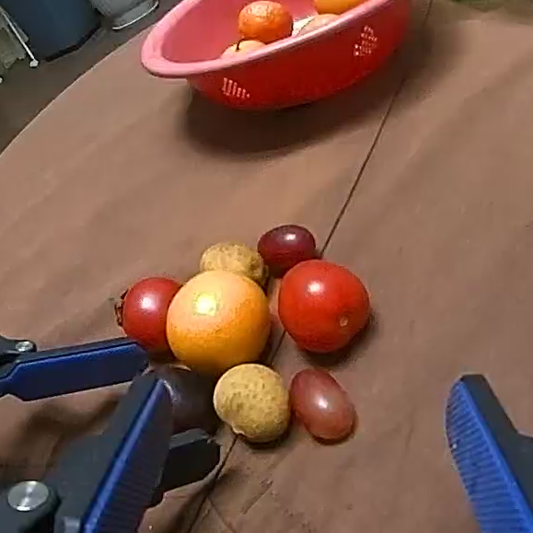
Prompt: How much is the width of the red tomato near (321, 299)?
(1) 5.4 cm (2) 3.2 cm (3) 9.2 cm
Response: (2) 3.2 cm

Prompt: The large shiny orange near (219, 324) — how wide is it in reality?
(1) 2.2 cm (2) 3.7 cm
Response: (2) 3.7 cm

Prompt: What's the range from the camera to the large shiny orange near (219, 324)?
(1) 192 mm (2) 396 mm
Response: (1) 192 mm

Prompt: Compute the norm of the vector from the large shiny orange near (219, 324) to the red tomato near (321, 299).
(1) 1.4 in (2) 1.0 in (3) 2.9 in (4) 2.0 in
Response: (1) 1.4 in

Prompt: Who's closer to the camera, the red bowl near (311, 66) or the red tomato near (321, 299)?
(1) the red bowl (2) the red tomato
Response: (2) the red tomato

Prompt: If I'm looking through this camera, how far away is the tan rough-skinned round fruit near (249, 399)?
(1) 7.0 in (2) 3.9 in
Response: (1) 7.0 in

